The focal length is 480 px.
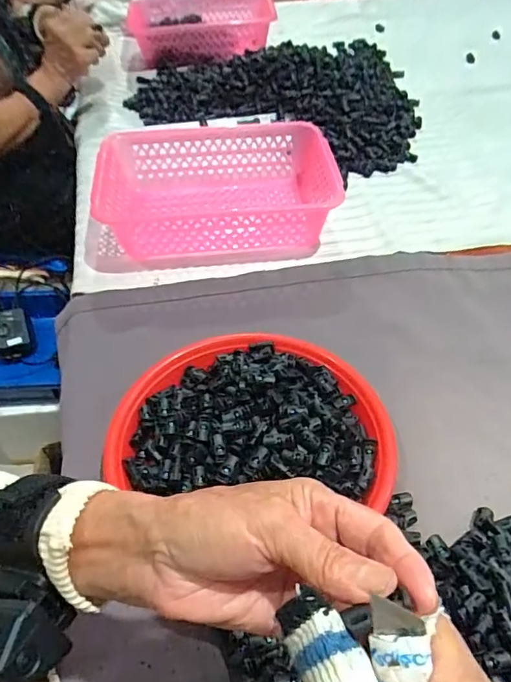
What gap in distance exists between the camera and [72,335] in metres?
0.590

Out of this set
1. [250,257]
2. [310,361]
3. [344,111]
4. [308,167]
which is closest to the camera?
[310,361]

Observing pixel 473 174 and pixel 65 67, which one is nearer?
pixel 473 174

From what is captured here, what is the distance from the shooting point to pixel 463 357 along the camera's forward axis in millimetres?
534

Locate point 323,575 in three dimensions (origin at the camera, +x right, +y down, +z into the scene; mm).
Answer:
(26, 92, 178)

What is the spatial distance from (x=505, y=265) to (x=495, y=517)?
36.3cm

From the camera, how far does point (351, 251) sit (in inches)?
26.05

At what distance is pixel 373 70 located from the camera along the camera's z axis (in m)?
0.985

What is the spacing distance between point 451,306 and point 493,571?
12.62 inches

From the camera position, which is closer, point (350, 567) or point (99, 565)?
point (350, 567)

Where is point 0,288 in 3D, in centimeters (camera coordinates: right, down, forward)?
(-52.8, -10.3, 102.1)

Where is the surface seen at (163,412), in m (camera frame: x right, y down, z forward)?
(-0.089, 0.071, 0.461)

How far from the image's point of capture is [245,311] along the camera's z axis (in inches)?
23.25

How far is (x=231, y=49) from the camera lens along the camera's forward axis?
3.695 ft

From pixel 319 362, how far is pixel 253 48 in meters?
0.887

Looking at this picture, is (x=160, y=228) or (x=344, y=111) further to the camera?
(x=344, y=111)

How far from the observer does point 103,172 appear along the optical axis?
26.91 inches

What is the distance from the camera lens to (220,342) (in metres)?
0.513

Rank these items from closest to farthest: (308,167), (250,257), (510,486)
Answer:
(510,486) < (250,257) < (308,167)

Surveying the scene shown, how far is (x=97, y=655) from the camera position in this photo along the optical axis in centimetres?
32.9

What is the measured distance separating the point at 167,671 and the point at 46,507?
191 mm

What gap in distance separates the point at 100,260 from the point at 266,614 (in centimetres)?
55.6

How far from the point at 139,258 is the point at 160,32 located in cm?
67.6
